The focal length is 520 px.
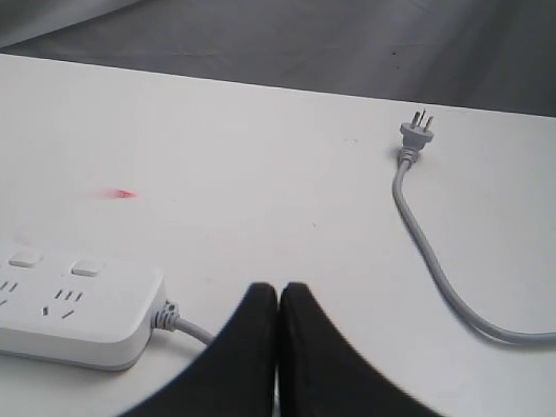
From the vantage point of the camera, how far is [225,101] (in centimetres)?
63.4

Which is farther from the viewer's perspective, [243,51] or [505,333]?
[243,51]

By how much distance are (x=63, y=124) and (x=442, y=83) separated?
904mm

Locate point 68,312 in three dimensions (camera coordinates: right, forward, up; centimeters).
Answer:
(-12.0, 29.8, -5.9)

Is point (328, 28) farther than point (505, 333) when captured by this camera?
Yes

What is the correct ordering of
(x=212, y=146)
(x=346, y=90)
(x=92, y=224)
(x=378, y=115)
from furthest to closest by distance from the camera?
(x=346, y=90) → (x=378, y=115) → (x=212, y=146) → (x=92, y=224)

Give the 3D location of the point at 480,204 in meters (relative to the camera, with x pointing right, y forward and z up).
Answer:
(0.185, 0.481, 0.003)

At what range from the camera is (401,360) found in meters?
0.329

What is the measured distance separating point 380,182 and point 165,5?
2.755 feet

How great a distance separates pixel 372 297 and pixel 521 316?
10.2cm

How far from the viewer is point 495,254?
423mm

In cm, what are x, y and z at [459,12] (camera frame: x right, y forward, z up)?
(38.3, 110.8, 41.6)

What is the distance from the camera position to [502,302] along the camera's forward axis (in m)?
0.377

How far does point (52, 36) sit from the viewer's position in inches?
47.25

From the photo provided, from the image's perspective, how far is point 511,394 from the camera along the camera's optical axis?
12.40 inches

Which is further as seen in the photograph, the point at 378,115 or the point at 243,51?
the point at 243,51

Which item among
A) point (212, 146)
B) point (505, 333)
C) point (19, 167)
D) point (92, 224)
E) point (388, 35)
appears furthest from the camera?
point (388, 35)

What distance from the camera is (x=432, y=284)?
388 millimetres

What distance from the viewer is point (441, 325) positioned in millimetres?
355

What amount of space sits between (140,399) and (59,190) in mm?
234

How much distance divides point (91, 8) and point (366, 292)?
3.424 ft

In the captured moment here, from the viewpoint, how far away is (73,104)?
59.8 centimetres

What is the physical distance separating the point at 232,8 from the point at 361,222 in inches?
33.11
